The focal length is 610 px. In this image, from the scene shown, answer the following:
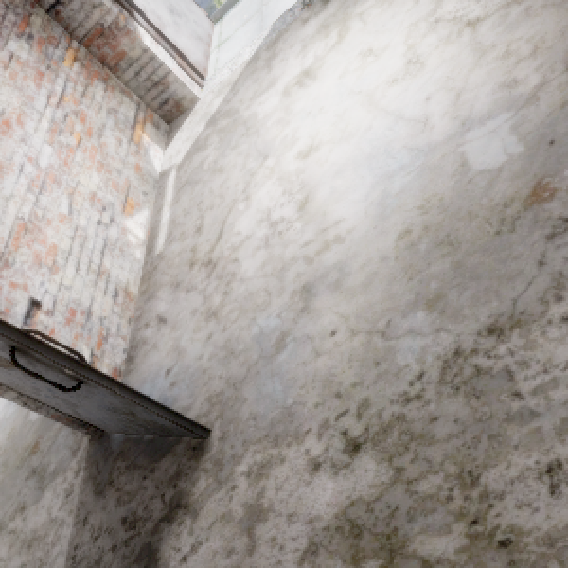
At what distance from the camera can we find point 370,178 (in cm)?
411

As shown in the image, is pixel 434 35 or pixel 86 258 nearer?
pixel 434 35

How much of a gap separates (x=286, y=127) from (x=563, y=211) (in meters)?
2.77

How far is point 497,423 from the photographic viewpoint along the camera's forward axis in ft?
8.36

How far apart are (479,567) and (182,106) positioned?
5.88m

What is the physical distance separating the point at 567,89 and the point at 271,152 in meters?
2.40

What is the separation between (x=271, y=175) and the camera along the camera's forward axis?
196 inches

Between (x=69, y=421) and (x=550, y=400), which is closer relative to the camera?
(x=550, y=400)

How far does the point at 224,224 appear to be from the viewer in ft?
16.7

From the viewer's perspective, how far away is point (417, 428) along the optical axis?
2787 mm

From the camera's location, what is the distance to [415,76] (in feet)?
14.4

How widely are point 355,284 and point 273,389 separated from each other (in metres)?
0.79

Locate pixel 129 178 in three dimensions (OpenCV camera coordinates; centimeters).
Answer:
(-151, -97, 613)

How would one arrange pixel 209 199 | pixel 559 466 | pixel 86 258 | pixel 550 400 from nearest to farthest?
1. pixel 559 466
2. pixel 550 400
3. pixel 86 258
4. pixel 209 199

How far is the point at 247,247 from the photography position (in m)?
4.66

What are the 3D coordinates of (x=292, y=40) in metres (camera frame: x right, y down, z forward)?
(0.07, -2.19, 6.06)

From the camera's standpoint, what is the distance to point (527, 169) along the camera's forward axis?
3.26 metres

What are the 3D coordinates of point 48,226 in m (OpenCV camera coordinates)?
(-1.90, -0.43, 5.00)

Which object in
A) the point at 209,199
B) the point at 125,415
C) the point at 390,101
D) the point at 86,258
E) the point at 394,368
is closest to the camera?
the point at 394,368

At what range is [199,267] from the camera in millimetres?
4974

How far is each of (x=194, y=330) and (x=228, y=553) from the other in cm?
184

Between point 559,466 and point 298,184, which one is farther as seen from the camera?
point 298,184

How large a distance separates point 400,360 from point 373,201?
4.08 feet
